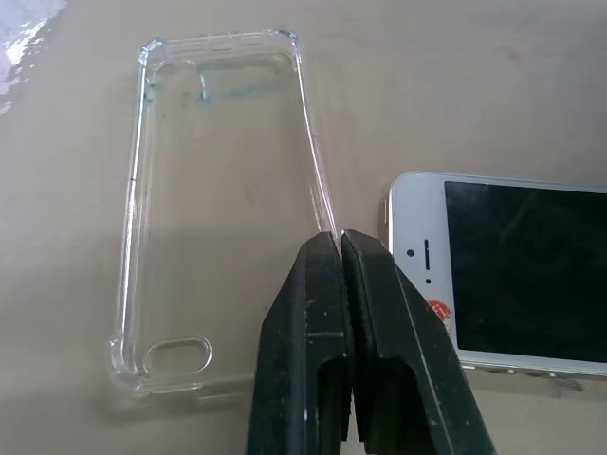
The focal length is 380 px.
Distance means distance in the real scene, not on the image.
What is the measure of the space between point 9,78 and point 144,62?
49 millimetres

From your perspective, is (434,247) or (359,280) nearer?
(359,280)

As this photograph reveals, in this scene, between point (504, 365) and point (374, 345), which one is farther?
point (504, 365)

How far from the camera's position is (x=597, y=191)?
0.113 m

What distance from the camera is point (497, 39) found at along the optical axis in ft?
0.481

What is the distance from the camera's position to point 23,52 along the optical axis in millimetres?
141

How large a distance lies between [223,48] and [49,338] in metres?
0.112

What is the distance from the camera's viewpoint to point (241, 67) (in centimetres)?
13.7

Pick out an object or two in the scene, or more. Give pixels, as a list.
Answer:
- clear plastic phone case [221, 204]

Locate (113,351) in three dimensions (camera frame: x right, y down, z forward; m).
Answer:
(-0.048, 0.031, 0.094)

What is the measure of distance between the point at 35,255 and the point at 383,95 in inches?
4.71

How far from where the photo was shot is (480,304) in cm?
9.8

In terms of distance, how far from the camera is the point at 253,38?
142 millimetres

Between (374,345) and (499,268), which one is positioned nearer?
(374,345)

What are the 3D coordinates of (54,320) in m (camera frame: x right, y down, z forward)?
(-0.065, 0.024, 0.096)

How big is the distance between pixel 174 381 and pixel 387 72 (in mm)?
121

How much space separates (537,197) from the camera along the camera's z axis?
0.112 m

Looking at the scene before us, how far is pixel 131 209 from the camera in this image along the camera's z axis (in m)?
0.112
